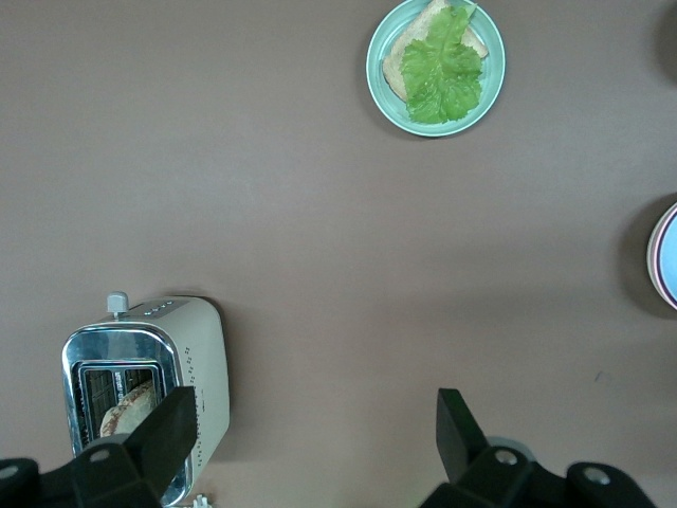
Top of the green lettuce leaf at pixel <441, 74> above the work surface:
42 millimetres.
